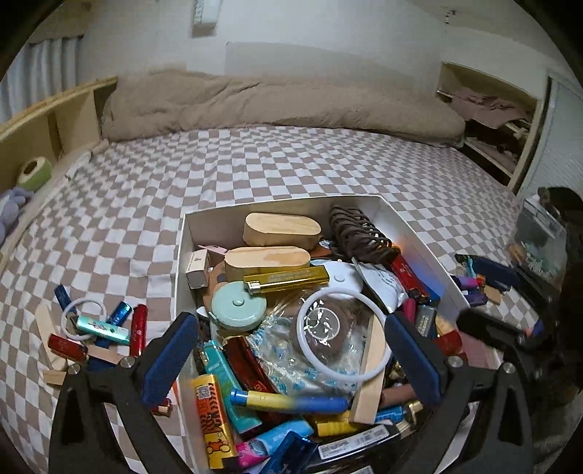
- So which is further, the checked bedsheet near (255, 171) or the beige duvet near (273, 102)?
- The beige duvet is the farther one.
- So which is further, the mint tape measure near (239, 308) or the point at (169, 252)?
- The point at (169, 252) is the farther one.
- So which is further, the gold lighter near (288, 283) or the white box near (412, 233)?
- The white box is the farther one.
- So which is further, the point at (406, 283) or the point at (149, 306)?
- The point at (149, 306) is the farther one.
- So which is further, the point at (295, 275) or the point at (319, 250)?
- The point at (319, 250) is the farther one.
- Need depth of the dark coil near (355, 232) from the camera. Use centimetres. Round it.
- It's roughly 23 cm from the lens.
- Is the point at (362, 287) nearer to the point the photo was taken from than the point at (285, 226)?
- Yep.
- Can you estimate how far the gold lighter near (288, 283) is from the point at (406, 283) in centimetres? Round it.
- Roughly 13 cm.
